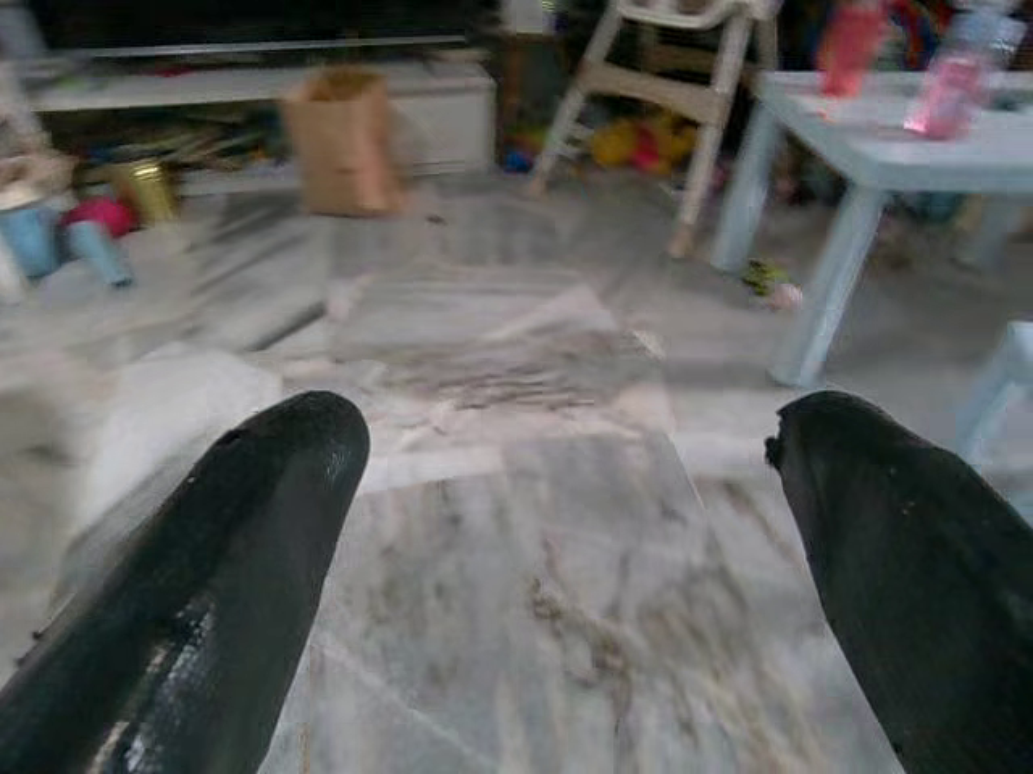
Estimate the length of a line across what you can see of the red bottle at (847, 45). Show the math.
Real size ≈ 9.6 cm
Edge pixels: (825, 38), (874, 55)
Size in the image = √((874 − 825)² + (55 − 38)²) = 52 px
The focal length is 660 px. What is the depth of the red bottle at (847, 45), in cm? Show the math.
Depth = focal length × real size ÷ size in the image = 660 × 9.6 ÷ 52 = 121.8 cm
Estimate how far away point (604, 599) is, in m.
0.95
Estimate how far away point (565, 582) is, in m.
0.96
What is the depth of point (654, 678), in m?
0.87
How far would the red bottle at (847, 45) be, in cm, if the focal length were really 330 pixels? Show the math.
Depth = focal length × real size ÷ size in the image = 330 × 9.6 ÷ 52 = 60.9 cm
